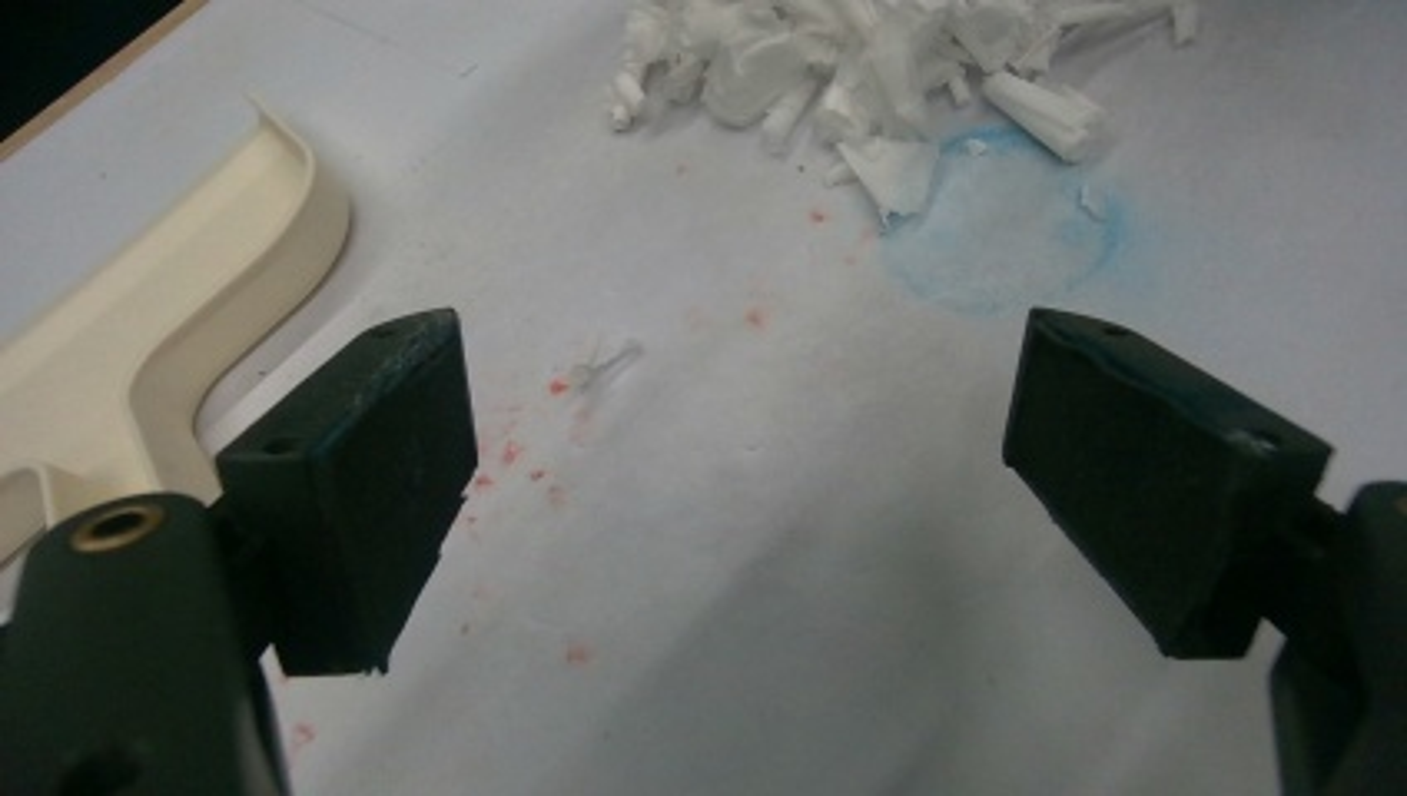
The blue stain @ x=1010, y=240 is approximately 3.7cm in width.
